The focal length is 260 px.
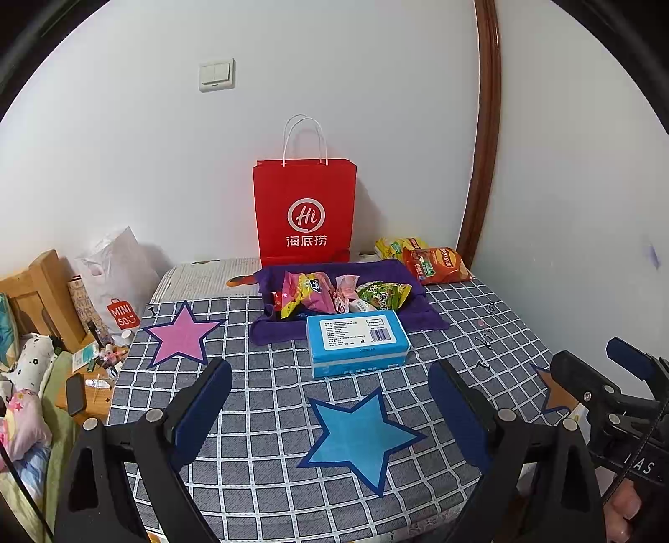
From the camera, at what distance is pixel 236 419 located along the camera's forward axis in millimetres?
314

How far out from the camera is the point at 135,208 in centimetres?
53.1

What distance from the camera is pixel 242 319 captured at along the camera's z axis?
0.490 m

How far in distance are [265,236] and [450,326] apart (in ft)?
1.499

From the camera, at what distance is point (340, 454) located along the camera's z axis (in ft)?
0.922

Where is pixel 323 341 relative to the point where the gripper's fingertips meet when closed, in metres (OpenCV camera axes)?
(-0.010, 0.042, 0.250)

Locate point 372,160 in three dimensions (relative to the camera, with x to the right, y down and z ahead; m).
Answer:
(0.115, -0.355, 0.629)

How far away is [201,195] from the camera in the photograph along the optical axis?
1.882 ft

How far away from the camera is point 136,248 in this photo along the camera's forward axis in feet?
1.721

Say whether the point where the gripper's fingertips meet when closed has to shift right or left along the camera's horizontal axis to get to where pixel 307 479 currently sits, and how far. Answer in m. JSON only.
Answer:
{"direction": "left", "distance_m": 0.028}

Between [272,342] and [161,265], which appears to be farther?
[161,265]

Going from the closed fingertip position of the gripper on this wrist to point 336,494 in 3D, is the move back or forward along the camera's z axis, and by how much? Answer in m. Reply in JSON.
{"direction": "forward", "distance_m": 0.105}

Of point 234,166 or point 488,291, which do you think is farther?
point 488,291

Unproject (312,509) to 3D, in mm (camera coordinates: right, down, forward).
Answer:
(-20, 255, 217)

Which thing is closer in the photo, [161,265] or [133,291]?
[133,291]

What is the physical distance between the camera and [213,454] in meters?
0.260

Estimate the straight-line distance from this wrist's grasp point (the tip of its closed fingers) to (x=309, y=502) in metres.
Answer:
0.235

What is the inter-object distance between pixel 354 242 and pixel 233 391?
1.815ft

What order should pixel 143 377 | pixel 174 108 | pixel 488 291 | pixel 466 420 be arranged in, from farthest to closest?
pixel 488 291 > pixel 174 108 > pixel 143 377 > pixel 466 420

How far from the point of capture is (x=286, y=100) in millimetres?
489

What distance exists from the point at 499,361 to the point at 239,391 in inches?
18.54

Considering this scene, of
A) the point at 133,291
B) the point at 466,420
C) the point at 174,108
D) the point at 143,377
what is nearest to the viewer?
the point at 466,420

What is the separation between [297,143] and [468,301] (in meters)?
0.582

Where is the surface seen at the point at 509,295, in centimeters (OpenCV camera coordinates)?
(57.4, 1.6, 67.9)

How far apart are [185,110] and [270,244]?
42.2 cm

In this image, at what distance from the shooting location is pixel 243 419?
0.314m

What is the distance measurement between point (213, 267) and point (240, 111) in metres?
0.417
